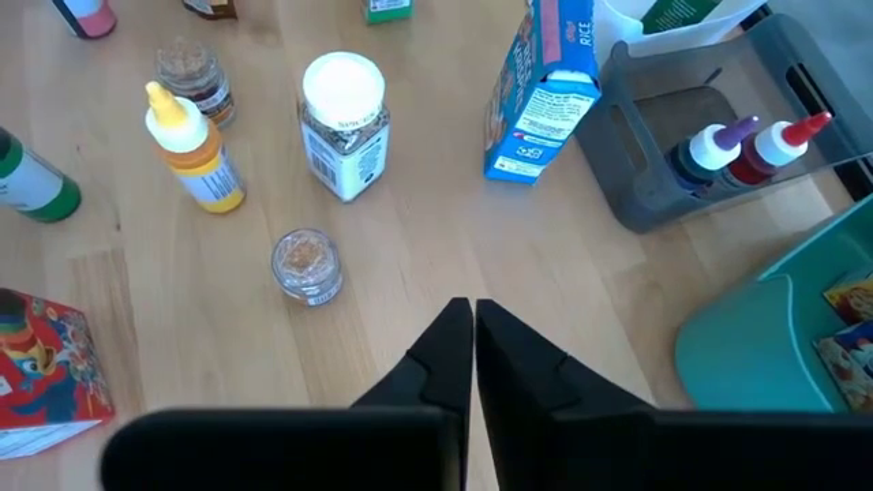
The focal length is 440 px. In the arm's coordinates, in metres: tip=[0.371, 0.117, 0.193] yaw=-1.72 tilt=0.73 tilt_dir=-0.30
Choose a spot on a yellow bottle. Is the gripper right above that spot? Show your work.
Yellow bottle: pixel (191, 154)
Going straight down, the gripper lands at: (409, 375)
Error right in the picture ≈ -0.132 m
Error up in the picture ≈ 0.111 m
Picture right, in the arm's axes = (cos(yaw), sin(yaw)) = (cos(-1.72), sin(-1.72)) = (-0.149, -0.989)
Picture up, in the arm's axes = (-sin(yaw), cos(yaw)) = (0.989, -0.149)
Move = error right * picture right + error up * picture up = -0.132 * (-0.149, -0.989) + 0.111 * (0.989, -0.149) = (0.129, 0.114) m
Goal = tip + move = (0.371, 0.117) + (0.129, 0.114) = (0.500, 0.231) m
Distance to move = sqrt(0.129^2 + 0.114^2) = 0.172 m
Lined up (within 0.02 m)? 0.172 >= 0.02, so no
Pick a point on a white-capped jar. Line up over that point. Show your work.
White-capped jar: pixel (345, 123)
Going straight down, the gripper lands at: (409, 375)
Error right in the picture ≈ -0.047 m
Error up in the picture ≈ 0.125 m
Picture right, in the arm's axes = (cos(yaw), sin(yaw)) = (cos(-1.72), sin(-1.72)) = (-0.149, -0.989)
Picture up, in the arm's axes = (-sin(yaw), cos(yaw)) = (0.989, -0.149)
Move = error right * picture right + error up * picture up = -0.047 * (-0.149, -0.989) + 0.125 * (0.989, -0.149) = (0.131, 0.028) m
Goal = tip + move = (0.371, 0.117) + (0.131, 0.028) = (0.502, 0.145) m
Distance to move = sqrt(0.131^2 + 0.028^2) = 0.134 m
Lined up before the move (within 0.02 m)? 0.134 >= 0.02, so no
